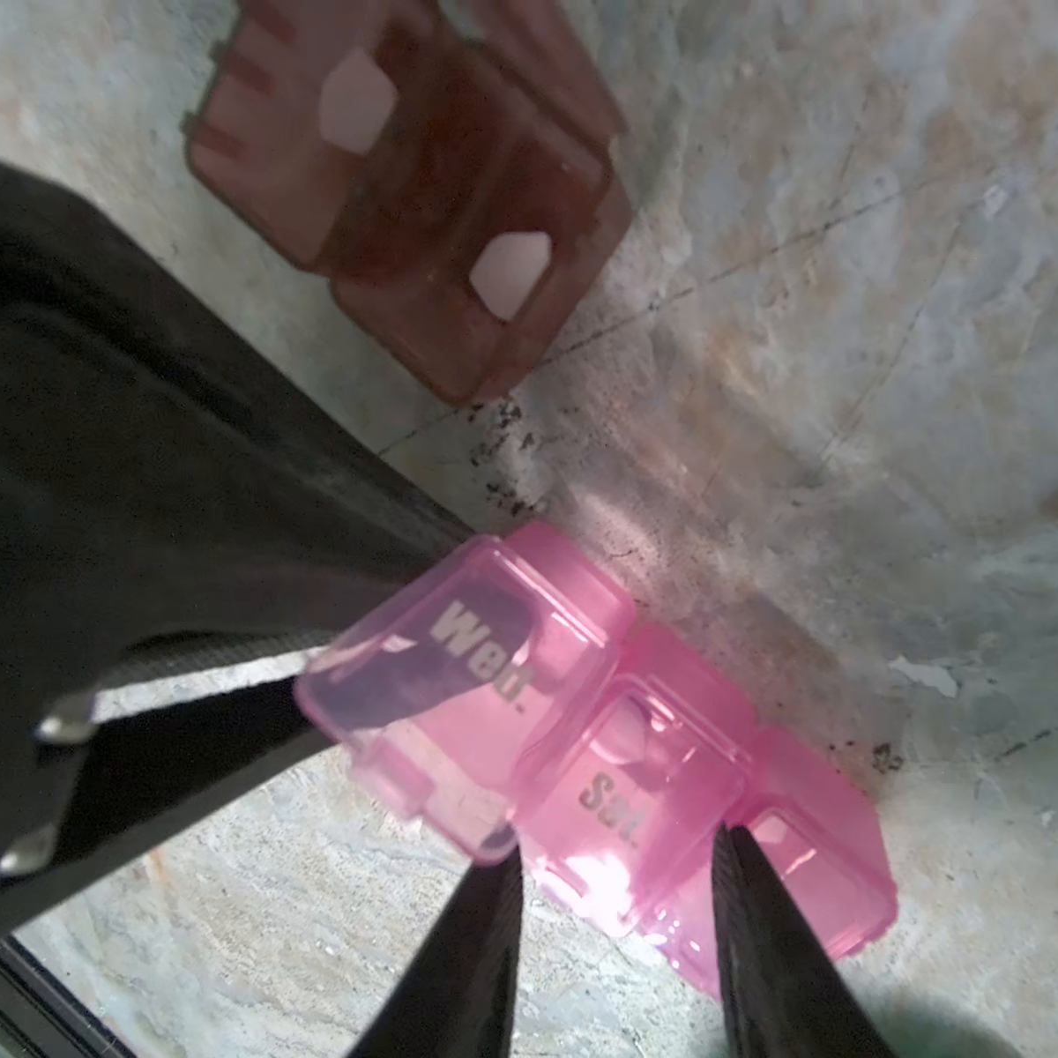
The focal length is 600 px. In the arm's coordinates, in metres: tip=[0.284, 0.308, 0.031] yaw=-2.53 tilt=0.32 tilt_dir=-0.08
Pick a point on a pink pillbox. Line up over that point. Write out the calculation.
Pink pillbox: at (659, 733)
Where the gripper would land: (636, 752)
Error right in the picture ≈ 0.008 m
Error up in the picture ≈ 0.020 m
Picture right, in the arm's axes = (cos(yaw), sin(yaw)) = (cos(-2.53), sin(-2.53)) = (-0.819, -0.574)
Picture up, in the arm's axes = (-sin(yaw), cos(yaw)) = (0.574, -0.819)
Move = error right × picture right + error up × picture up = 0.008 × (-0.819, -0.574) + 0.020 × (0.574, -0.819) = (0.005, -0.021) m
Target = tip + move = (0.284, 0.308) + (0.005, -0.021) = (0.289, 0.287) m
Length of the move = √(0.005² + (-0.021)²) = 0.022 m
Lined up already (within 0.02 m)? 0.022 ≥ 0.02, so no
